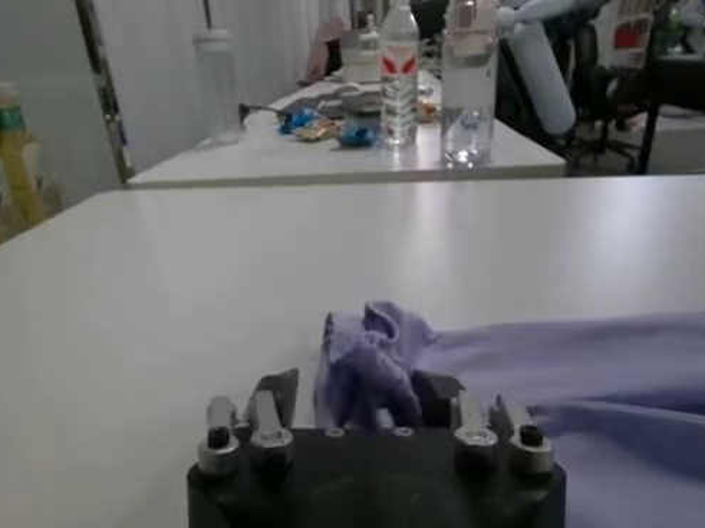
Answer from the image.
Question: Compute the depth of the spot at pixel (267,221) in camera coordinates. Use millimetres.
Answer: Maybe 464mm.

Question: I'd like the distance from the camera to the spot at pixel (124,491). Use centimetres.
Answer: The spot at pixel (124,491) sits about 18cm away.

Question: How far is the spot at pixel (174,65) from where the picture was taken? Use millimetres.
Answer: That's 2367mm.

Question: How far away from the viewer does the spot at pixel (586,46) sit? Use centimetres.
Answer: About 352cm from the camera.

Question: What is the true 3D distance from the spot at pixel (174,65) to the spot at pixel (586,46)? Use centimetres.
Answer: It comes to 290cm.

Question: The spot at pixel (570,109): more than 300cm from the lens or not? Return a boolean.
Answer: false

